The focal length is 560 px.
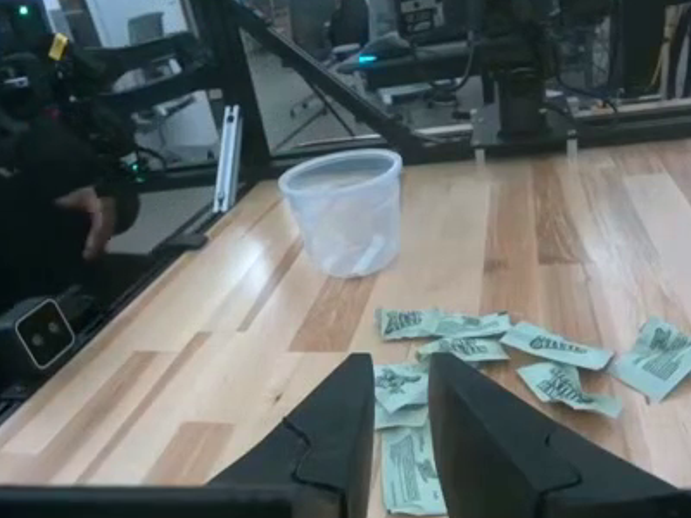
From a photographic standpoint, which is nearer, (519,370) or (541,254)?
(519,370)

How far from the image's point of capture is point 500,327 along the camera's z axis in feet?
1.234

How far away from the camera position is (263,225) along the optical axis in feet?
2.109

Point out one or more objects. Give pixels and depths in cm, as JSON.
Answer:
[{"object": "bin", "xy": [344, 211], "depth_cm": 45.0}]

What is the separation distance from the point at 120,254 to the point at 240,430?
1.219ft

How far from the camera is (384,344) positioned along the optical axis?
0.388 meters

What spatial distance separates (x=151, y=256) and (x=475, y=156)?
0.405m

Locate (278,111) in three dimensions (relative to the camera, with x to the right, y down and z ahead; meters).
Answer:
(-0.091, -0.201, 0.774)

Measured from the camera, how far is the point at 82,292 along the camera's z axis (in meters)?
0.493

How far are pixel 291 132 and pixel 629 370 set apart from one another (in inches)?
23.56

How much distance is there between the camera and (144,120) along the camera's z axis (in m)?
0.880

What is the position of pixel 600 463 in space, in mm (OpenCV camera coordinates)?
(29, 24, 63)

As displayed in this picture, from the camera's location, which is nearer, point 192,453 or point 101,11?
point 192,453

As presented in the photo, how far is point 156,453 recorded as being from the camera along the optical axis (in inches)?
13.05

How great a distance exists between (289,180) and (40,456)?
0.921ft

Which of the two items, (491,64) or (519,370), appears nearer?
(519,370)

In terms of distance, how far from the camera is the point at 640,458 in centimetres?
26.4

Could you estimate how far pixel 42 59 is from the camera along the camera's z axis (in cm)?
72.6
